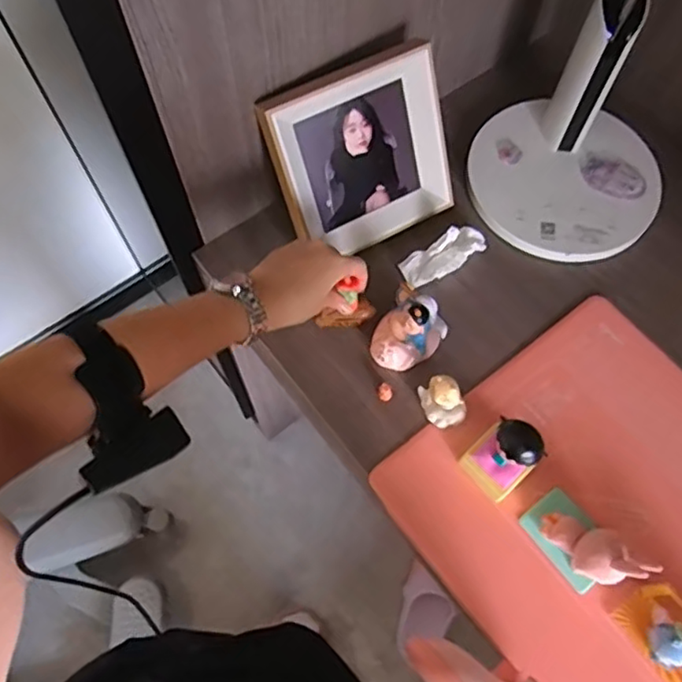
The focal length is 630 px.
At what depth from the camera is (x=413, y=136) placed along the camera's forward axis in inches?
25.90

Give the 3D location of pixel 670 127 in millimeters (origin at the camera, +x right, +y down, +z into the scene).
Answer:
(383, -249, 734)

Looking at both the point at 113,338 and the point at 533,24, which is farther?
the point at 533,24

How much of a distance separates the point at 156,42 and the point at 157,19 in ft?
0.064

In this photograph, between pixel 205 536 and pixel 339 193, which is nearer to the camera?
pixel 339 193

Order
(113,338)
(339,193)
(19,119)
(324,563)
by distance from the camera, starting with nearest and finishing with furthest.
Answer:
(113,338) < (339,193) < (19,119) < (324,563)

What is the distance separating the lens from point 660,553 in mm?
573

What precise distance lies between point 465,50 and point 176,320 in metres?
0.510

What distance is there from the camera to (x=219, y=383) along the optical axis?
4.625ft

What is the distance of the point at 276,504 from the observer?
4.429ft

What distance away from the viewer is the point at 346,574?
51.35 inches

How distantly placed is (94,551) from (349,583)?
51.0cm

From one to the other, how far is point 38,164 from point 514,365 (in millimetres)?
888

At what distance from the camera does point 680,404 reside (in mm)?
629

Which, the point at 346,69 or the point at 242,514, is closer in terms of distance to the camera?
the point at 346,69

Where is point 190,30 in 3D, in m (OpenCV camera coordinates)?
(-0.112, -0.231, 0.470)

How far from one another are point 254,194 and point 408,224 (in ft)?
0.561

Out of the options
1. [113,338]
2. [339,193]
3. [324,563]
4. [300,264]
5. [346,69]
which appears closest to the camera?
[113,338]

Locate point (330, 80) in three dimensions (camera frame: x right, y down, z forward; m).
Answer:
(-0.010, -0.245, 0.593)

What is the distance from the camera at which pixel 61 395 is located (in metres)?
0.366

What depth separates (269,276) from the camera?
523mm

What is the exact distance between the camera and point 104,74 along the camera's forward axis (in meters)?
0.471

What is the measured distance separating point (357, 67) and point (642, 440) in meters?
0.453
